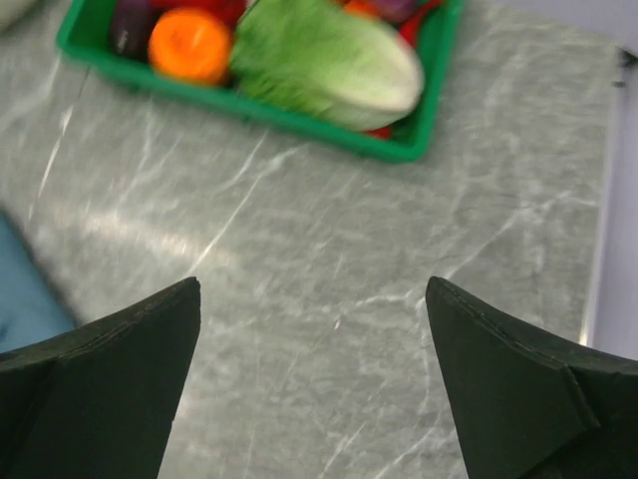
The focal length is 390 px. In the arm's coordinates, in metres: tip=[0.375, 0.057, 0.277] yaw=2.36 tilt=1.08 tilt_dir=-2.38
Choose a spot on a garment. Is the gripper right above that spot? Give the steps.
Garment: pixel (32, 316)
Going straight down, the gripper lands at: (311, 306)
Offset right in the picture ~ -0.267 m
Offset up in the picture ~ -0.012 m
Picture right, in the arm's axes = (cos(yaw), sin(yaw)) = (cos(2.36), sin(2.36)) = (-0.710, 0.704)
Picture up, in the arm's axes = (-sin(yaw), cos(yaw)) = (-0.704, -0.710)
Move = offset right * picture right + offset up * picture up = -0.267 * (-0.710, 0.704) + (-0.012) * (-0.704, -0.710) = (0.198, -0.179) m
New position = tip + move = (0.375, 0.057) + (0.198, -0.179) = (0.573, -0.122) m
Distance to move = sqrt(0.198**2 + (-0.179)**2) = 0.267 m
Lined up (within 0.02 m)? 0.267 >= 0.02, so no
